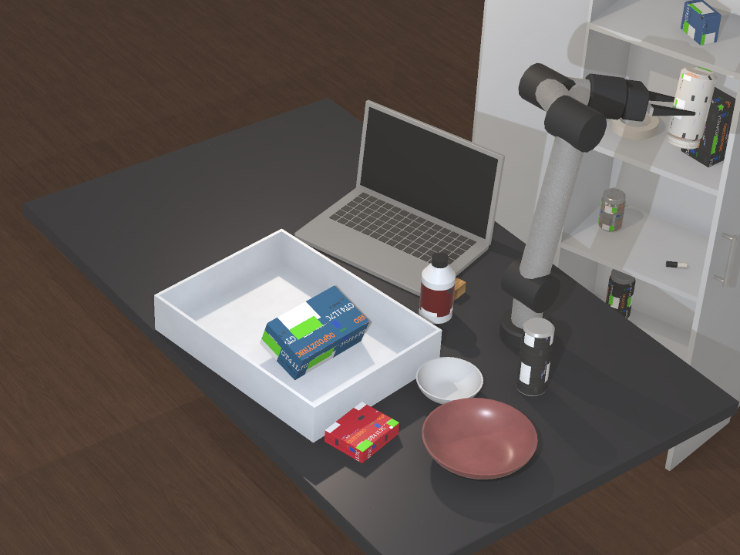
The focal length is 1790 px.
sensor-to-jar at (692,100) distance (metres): 3.1
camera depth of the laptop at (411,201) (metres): 3.4
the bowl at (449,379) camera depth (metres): 3.0
